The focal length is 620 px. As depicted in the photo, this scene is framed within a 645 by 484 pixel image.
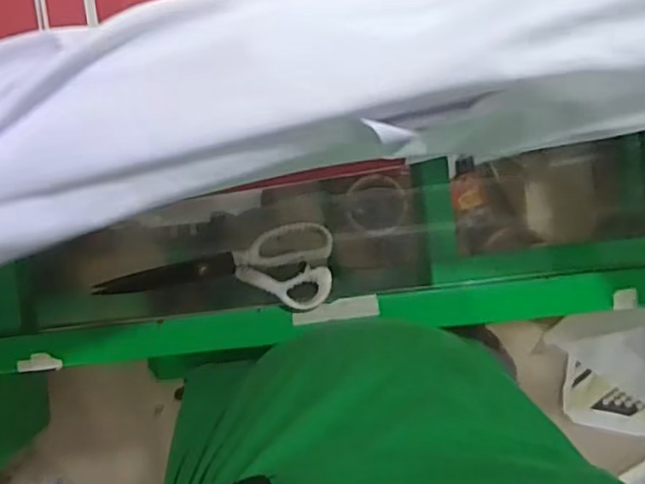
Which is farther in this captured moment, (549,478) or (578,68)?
(578,68)

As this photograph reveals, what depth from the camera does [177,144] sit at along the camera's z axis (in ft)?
1.207

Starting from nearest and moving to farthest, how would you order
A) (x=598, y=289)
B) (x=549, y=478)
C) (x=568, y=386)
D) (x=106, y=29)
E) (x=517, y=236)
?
(x=549, y=478), (x=106, y=29), (x=598, y=289), (x=517, y=236), (x=568, y=386)

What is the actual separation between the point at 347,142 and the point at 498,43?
0.101 m

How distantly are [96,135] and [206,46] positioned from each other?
84 millimetres

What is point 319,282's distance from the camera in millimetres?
630

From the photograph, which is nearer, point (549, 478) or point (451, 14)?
point (549, 478)

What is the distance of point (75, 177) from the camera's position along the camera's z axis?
1.156 feet

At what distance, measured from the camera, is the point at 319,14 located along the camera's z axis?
0.368 meters

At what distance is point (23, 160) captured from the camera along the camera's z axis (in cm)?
33.6

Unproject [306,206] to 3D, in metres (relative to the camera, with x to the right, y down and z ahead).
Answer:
(-0.037, -0.075, 1.277)

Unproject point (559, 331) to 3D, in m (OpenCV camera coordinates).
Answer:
(0.505, 0.193, 1.429)

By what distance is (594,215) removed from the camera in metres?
1.412

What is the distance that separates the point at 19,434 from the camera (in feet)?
3.742

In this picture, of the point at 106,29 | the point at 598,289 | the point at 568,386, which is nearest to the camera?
the point at 106,29

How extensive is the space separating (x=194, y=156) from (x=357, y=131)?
0.102m

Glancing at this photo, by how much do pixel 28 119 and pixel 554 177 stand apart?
4.178 ft

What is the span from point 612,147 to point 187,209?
943 mm

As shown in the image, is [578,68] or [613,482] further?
[578,68]

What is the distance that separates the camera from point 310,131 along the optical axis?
1.247 feet

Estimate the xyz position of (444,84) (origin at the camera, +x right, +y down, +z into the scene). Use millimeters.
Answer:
(69, -92, 369)

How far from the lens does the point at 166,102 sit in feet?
1.191

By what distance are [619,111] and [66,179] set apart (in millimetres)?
352
